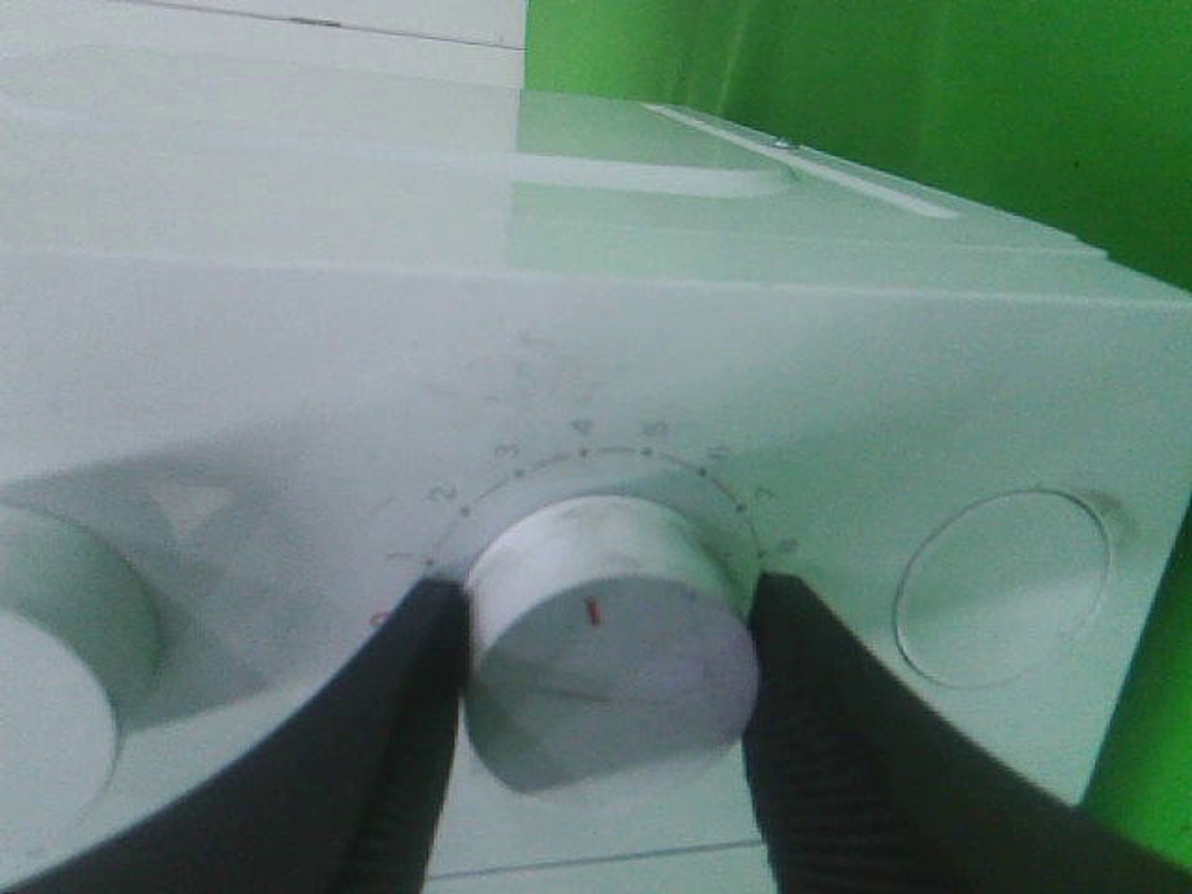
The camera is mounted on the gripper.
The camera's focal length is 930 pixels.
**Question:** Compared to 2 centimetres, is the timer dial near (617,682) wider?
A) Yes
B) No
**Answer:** A)

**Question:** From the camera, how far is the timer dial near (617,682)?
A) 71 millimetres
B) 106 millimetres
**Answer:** B)

